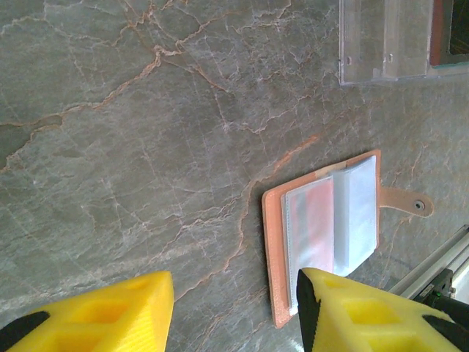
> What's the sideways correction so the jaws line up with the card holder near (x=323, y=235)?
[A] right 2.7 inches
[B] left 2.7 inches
[A]
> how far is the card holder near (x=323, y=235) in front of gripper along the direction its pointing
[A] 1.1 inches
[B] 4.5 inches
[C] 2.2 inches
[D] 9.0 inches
[B]
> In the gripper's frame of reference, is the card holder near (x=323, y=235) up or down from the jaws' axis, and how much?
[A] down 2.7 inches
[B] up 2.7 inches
[A]
